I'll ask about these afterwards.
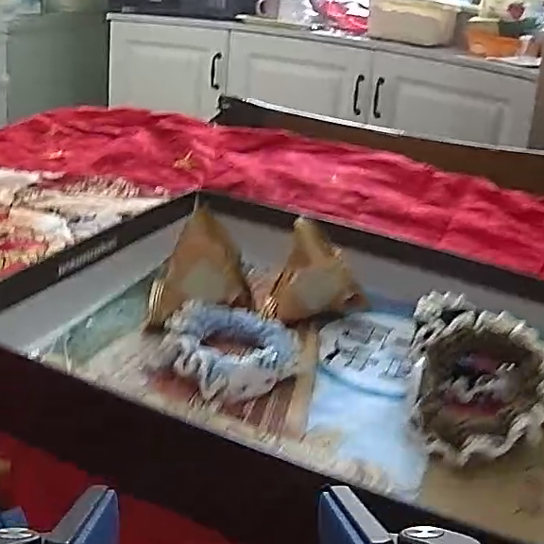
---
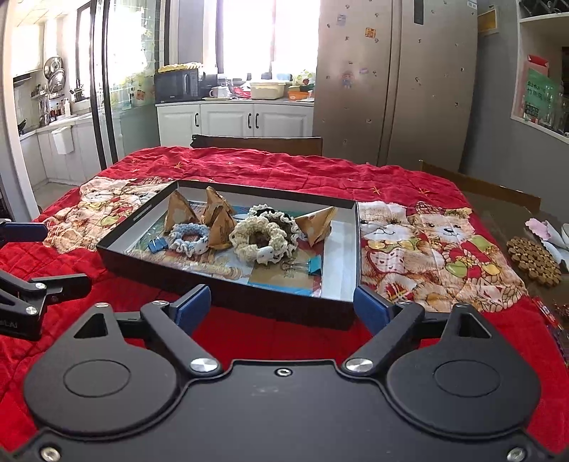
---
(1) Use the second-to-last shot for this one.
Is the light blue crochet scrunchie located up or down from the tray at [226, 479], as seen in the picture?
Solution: Up.
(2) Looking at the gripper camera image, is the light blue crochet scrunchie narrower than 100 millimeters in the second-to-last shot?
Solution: Yes.
